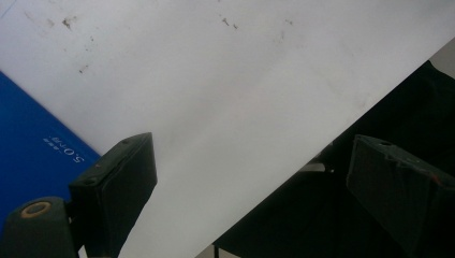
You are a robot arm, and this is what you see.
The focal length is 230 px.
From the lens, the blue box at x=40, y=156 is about 0.179 metres away.
